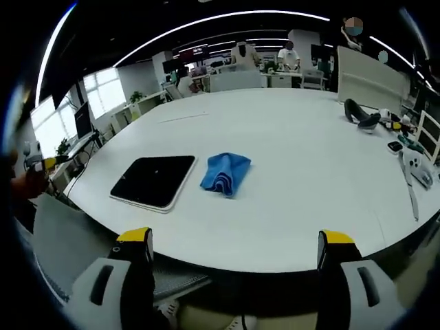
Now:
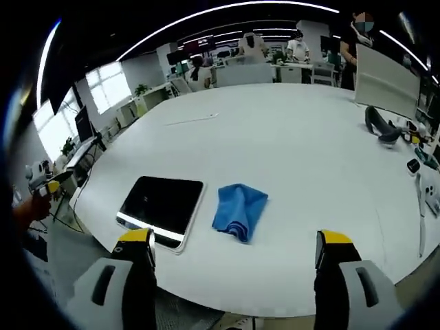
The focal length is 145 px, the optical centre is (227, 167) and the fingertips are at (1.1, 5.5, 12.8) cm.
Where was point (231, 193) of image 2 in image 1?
[219, 160]
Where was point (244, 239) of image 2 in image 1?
[229, 192]
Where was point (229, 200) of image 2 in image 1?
[217, 165]
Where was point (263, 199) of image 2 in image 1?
[246, 163]
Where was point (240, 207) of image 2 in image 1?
[226, 168]
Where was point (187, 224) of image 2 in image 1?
[177, 189]
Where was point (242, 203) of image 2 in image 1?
[228, 166]
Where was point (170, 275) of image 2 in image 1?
[158, 234]
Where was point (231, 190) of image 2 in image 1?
[219, 158]
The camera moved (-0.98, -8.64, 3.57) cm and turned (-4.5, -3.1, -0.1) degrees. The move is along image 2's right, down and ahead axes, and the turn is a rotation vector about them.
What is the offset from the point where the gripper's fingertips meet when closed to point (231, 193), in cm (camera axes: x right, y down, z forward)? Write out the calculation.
In image 1: (219, 160)
Lens distortion: small
Corrected for the turn = (219, 160) rotated by (4.5, 3.1, 0.1) degrees = (227, 149)
Shift in y = 149 - 193 = -44 px
Pixels from centre = 149 - 167 = -18 px
Depth = (focal length * move down - pixels from centre * move ahead) / shift = (145 * (-8.64) - (-18) * 3.57) / (-44) = (-1252.8 - (-64.26)) / (-44) = -1188.54 / (-44) = 27.0 cm
Right of the camera = (x - centre x) * depth / focal length = (231 - 227) * 27.0 / 145 = 0.7 cm
Down from the camera = (y - centre y) * depth / focal length = (193 - 167) * 27.0 / 145 = 4.8 cm
From the fingertips = (right, down, depth) - fingertips = (0.7, 4.8, 27.0) - (1.1, 5.5, 12.8) = (-0.4, -0.7, 14.2) cm
Between the fingers? no
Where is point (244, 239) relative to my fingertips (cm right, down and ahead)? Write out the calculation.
In image 1: (229, 192)
Lens distortion: too large to triangulate
Estimated depth: about 20.3 cm
Right of the camera: about 2.6 cm
Down from the camera: about 11.2 cm
From the fingertips = (right, down, depth) - fingertips = (2.6, 11.2, 20.3) - (1.1, 5.5, 12.8) = (1.5, 5.7, 7.5) cm
Between the fingers? no
